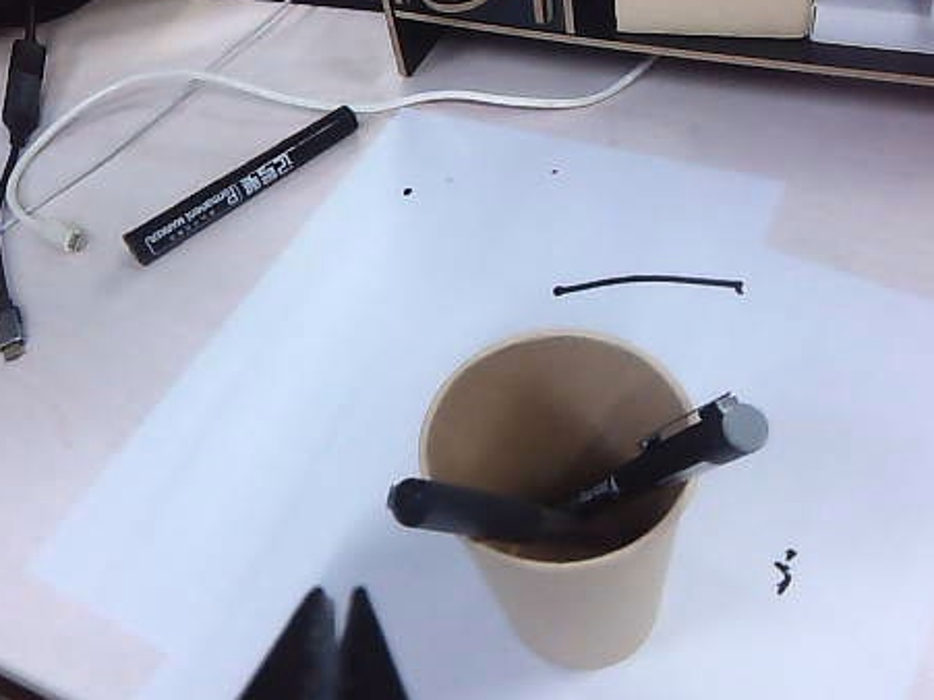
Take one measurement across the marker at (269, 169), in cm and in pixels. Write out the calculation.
Real size ≈ 13.7 cm
Opposite edges: (133, 251), (355, 118)
Size in the image = √((355 − 133)² + (251 − 118)²) = 259 px
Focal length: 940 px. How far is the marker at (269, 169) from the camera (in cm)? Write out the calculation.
Distance = focal length × real size ÷ size in the image = 940 × 13.7 ÷ 259 = 49.7 cm
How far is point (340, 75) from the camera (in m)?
0.565
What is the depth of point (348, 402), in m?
0.393
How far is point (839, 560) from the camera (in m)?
0.313
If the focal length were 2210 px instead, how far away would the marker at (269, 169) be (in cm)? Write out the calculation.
Distance = focal length × real size ÷ size in the image = 2210 × 13.7 ÷ 259 = 116.9 cm
